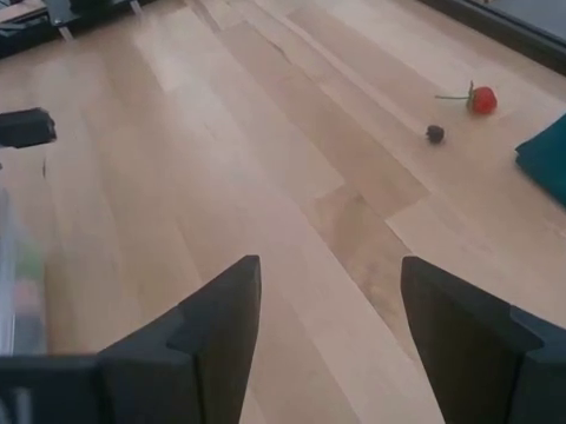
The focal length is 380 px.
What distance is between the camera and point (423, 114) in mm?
355

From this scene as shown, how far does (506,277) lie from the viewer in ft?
0.81

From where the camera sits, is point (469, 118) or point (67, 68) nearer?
point (469, 118)

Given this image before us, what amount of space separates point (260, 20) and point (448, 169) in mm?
352

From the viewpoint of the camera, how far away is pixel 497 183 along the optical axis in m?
0.29

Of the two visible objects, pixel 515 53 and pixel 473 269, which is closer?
pixel 473 269

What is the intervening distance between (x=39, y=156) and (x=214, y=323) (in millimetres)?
442

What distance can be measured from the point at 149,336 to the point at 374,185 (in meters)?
0.27

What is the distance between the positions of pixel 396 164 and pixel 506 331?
0.900ft

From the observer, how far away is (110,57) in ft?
1.75

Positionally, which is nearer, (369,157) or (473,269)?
(473,269)

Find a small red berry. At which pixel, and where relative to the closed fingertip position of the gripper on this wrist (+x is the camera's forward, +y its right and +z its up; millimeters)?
(481,97), offset (226, 163, 122)

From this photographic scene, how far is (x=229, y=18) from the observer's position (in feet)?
1.78

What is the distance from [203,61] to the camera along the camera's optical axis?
1.581ft

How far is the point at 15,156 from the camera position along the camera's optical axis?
1.413 ft

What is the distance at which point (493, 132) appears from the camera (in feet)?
1.07

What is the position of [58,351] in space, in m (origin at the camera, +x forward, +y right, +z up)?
(0.275, -0.157, -0.098)

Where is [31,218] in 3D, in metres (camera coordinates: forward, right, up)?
(0.364, -0.232, -0.006)
